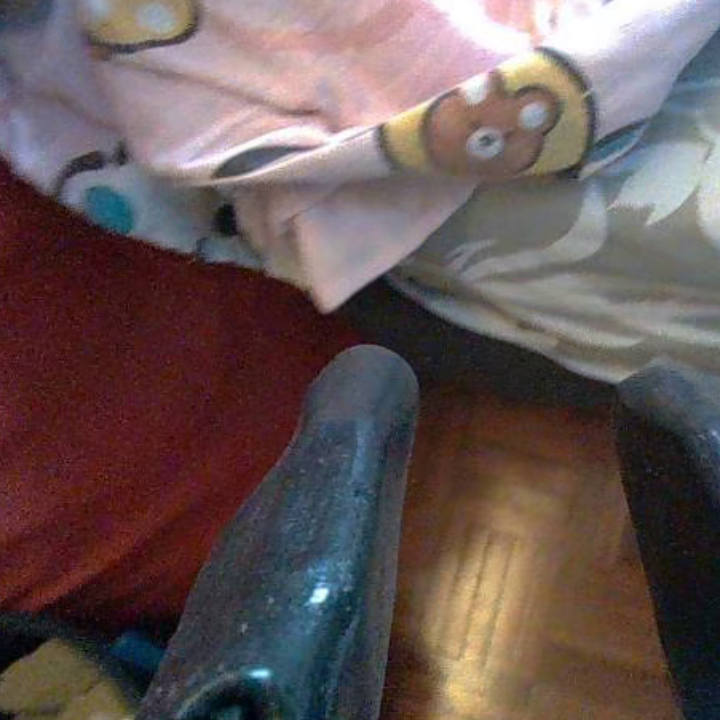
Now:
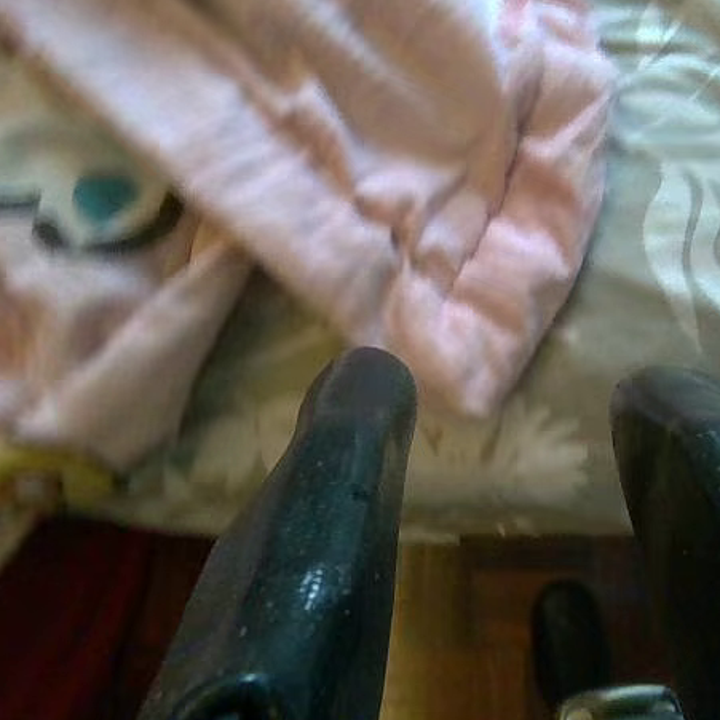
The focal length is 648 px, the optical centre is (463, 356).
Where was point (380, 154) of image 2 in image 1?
out of view
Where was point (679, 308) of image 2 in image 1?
out of view
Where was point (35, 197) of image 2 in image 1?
out of view
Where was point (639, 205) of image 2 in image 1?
out of view
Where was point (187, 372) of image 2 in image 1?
[698, 41]
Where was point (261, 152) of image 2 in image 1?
out of view
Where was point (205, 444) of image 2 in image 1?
[643, 166]
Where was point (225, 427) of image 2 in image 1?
[674, 147]
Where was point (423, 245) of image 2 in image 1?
out of view
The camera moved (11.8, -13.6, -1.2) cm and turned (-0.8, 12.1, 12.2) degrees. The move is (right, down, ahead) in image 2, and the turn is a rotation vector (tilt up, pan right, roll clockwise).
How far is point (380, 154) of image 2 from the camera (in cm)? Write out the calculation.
In image 1: out of view, so can't triangulate
Depth ≈ 26.5 cm
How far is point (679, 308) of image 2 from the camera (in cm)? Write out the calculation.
In image 1: out of view, so can't triangulate
Depth ≈ 27.4 cm
